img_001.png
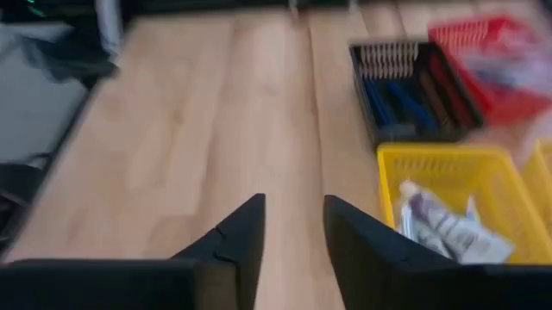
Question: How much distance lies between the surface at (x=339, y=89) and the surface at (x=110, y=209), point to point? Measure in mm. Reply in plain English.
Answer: approx 319 millimeters

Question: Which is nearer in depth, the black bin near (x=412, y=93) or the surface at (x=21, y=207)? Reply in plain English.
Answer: The surface at (x=21, y=207) sits closer.

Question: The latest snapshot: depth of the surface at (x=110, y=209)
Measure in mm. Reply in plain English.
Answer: About 306 millimeters.

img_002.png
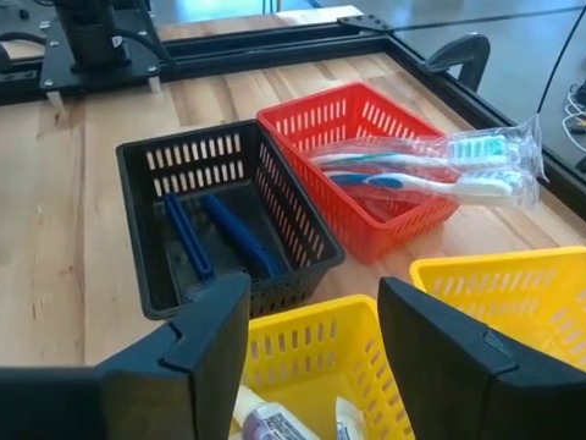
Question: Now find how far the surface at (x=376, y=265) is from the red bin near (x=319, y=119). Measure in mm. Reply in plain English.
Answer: Roughly 145 millimeters in a straight line.

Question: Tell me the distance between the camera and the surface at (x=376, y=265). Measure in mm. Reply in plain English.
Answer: That's 288 millimeters.

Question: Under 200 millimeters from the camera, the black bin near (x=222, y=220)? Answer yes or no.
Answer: No

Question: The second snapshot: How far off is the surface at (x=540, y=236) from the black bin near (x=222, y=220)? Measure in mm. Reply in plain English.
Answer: I'd say 248 millimeters.

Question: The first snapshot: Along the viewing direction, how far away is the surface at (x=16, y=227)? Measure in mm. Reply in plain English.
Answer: That's 297 millimeters.

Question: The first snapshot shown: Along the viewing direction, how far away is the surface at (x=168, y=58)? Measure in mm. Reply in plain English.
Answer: Somewhere near 450 millimeters.

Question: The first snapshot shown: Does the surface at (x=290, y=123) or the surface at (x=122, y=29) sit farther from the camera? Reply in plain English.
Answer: That's the surface at (x=122, y=29).

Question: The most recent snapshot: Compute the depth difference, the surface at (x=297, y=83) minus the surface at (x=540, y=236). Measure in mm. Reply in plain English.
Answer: The surface at (x=297, y=83) is farther by 160 millimeters.

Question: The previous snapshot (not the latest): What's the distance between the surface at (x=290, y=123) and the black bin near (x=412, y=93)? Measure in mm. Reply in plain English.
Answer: approx 166 millimeters

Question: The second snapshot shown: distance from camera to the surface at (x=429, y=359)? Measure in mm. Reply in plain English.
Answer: I'd say 76 millimeters.

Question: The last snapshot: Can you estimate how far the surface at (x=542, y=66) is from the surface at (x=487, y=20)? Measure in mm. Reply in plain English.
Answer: About 769 millimeters.

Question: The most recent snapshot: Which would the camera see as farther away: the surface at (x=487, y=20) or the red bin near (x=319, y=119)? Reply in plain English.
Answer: The surface at (x=487, y=20) is the more distant one.

